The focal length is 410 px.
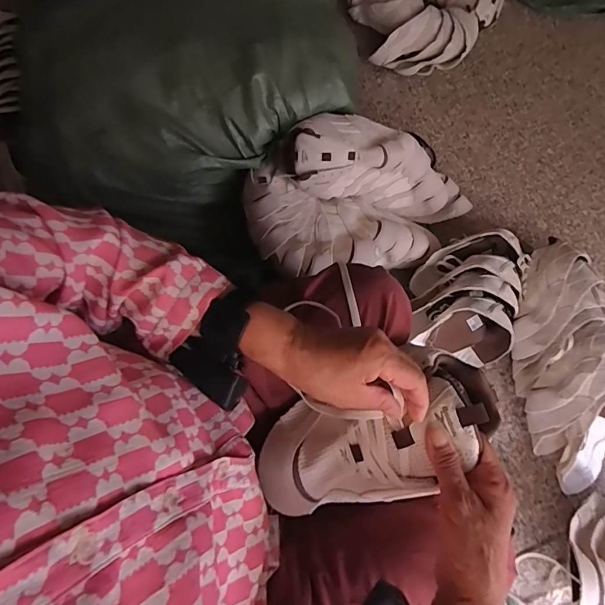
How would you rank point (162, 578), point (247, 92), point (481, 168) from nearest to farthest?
point (162, 578), point (247, 92), point (481, 168)

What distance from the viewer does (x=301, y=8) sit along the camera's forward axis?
71.5 cm

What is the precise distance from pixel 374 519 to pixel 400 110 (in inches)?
35.29

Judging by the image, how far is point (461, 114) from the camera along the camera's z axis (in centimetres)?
95.6

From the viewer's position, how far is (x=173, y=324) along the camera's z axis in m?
0.353

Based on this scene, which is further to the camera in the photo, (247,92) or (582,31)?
(582,31)

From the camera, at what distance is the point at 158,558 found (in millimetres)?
257

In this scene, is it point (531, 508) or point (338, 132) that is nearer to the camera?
point (338, 132)

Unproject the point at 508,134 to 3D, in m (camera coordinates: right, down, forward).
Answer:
(0.521, -0.427, 0.945)

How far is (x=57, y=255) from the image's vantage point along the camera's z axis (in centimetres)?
30.3

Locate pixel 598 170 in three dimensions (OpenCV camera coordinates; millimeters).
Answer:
(725, -326, 916)

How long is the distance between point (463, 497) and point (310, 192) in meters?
0.585

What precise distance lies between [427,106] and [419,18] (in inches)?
7.92

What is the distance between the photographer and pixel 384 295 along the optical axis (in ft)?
1.446

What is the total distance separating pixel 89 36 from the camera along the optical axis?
2.159 ft

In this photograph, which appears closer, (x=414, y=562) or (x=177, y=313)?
(x=177, y=313)

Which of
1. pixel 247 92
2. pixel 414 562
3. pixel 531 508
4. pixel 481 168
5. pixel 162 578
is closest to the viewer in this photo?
pixel 162 578

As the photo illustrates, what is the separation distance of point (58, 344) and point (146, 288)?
0.269ft

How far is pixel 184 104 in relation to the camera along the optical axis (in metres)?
0.674

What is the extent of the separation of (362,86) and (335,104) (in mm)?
323

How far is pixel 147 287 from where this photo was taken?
0.339m

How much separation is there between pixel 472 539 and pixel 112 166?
70.9 centimetres

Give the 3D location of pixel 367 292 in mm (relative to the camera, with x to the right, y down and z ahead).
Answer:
(72, -14, 442)
